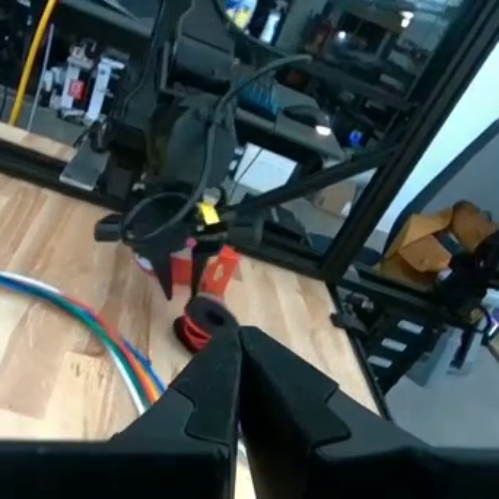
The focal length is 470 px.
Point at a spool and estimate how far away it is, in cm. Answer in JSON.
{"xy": [207, 320], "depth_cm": 51.5}
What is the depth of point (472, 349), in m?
1.340
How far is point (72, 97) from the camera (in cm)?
328.8
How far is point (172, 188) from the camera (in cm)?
43.1
